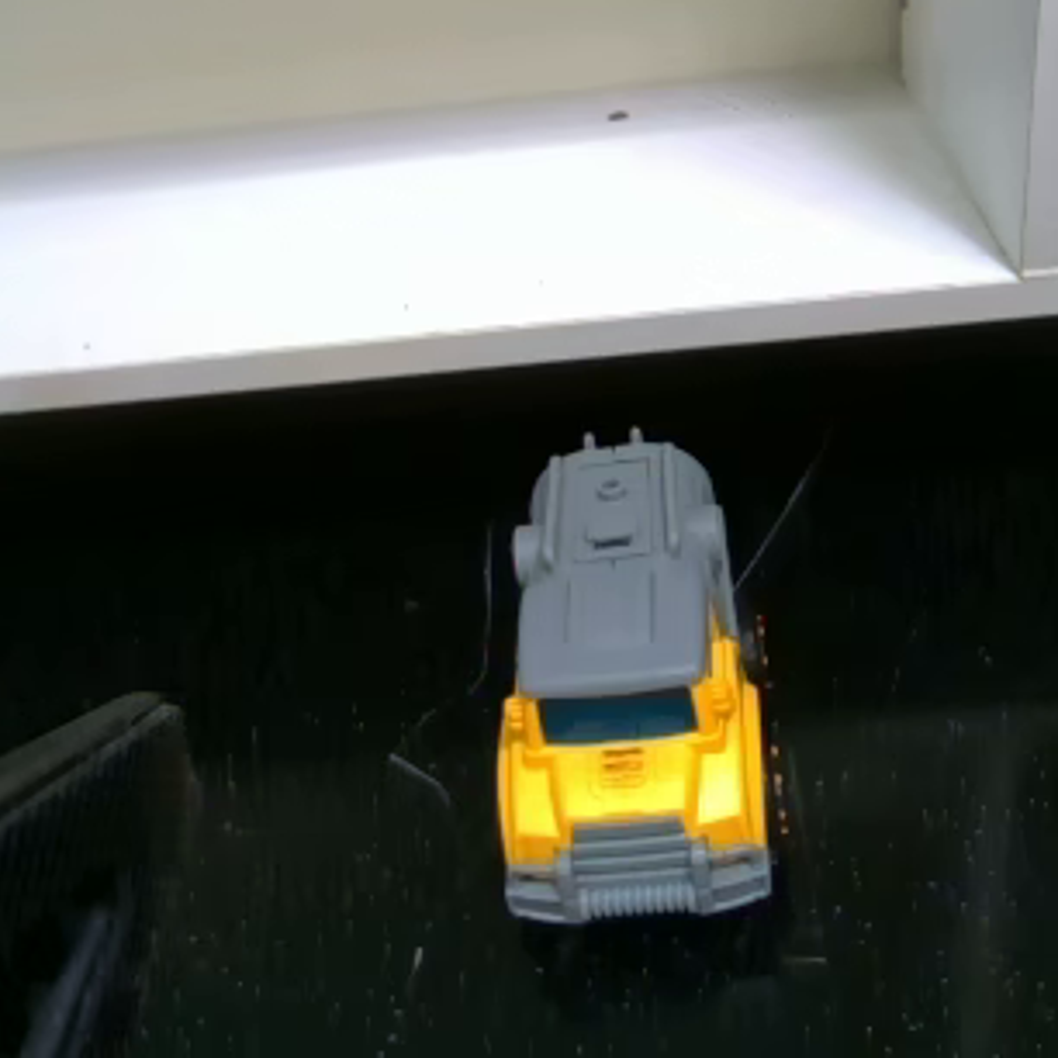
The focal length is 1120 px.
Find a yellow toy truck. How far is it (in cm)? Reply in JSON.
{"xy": [634, 800], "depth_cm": 23.1}
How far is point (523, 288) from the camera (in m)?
0.312
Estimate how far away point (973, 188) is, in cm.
33.2
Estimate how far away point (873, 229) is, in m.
0.322
